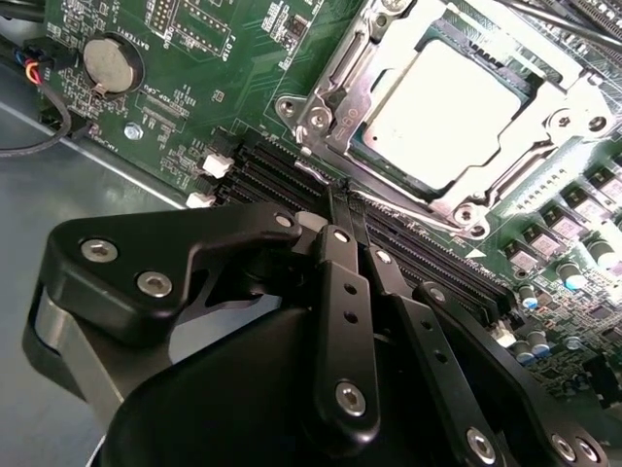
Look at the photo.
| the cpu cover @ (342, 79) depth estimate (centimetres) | 13.2 |
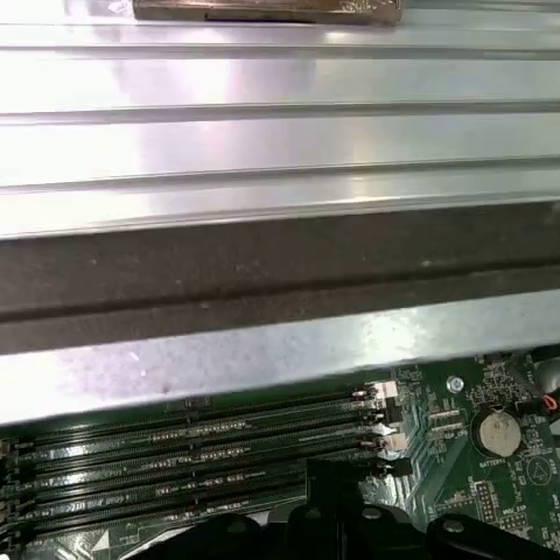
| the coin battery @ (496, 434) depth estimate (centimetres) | 20.3 |
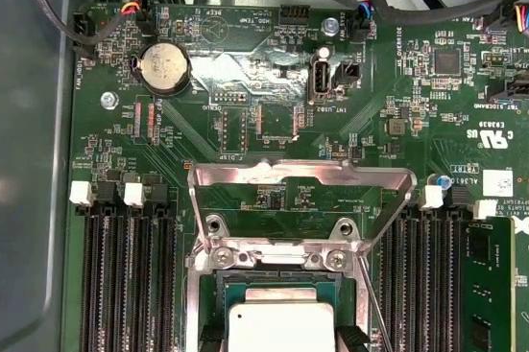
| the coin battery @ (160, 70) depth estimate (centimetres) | 15.8 |
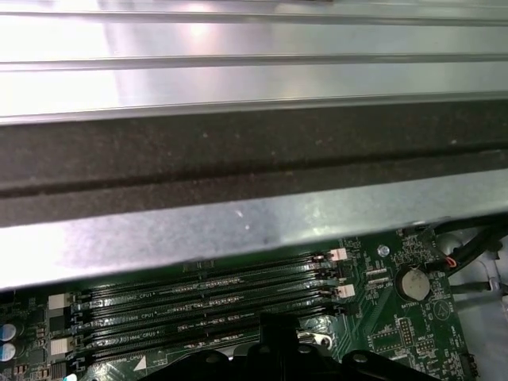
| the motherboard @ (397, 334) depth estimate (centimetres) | 19.5 |
